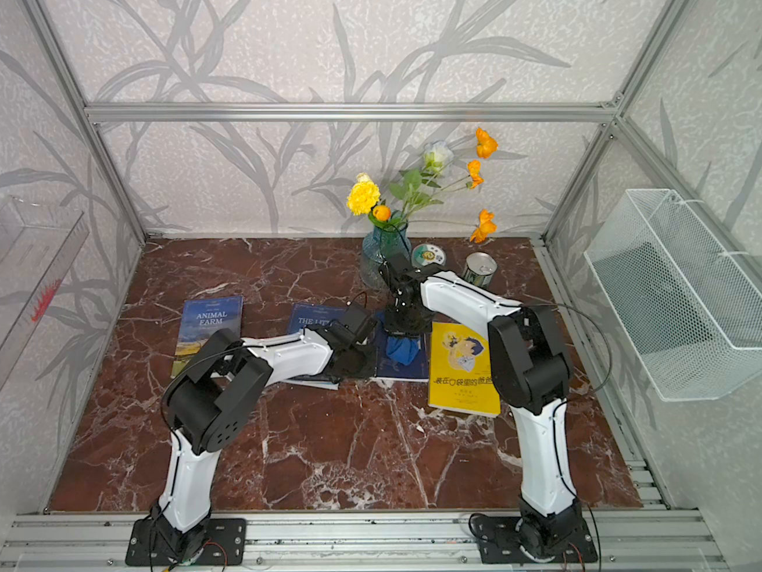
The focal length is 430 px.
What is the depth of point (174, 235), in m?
1.255
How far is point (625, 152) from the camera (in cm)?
92.2
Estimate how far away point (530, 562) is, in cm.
72.8
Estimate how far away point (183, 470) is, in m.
0.568
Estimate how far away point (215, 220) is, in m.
1.242
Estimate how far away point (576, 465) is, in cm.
84.9
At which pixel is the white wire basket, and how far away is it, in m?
(712, 343), 0.612 m
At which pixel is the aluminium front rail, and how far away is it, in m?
(651, 540), 0.771 m
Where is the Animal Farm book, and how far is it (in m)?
(206, 315), 1.049 m
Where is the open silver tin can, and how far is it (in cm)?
(480, 264), 109.4 cm
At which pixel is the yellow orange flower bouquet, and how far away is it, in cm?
(412, 188), 94.6 cm
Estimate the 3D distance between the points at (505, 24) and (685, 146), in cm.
41.6
